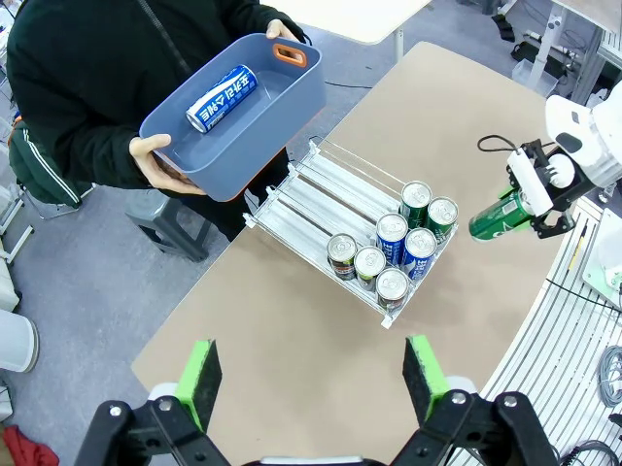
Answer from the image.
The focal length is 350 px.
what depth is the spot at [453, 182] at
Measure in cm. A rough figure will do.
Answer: It's about 72 centimetres away.
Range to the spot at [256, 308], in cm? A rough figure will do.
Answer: The spot at [256, 308] sits about 69 centimetres away.
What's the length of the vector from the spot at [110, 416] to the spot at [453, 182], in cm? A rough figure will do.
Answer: It comes to 75 centimetres.
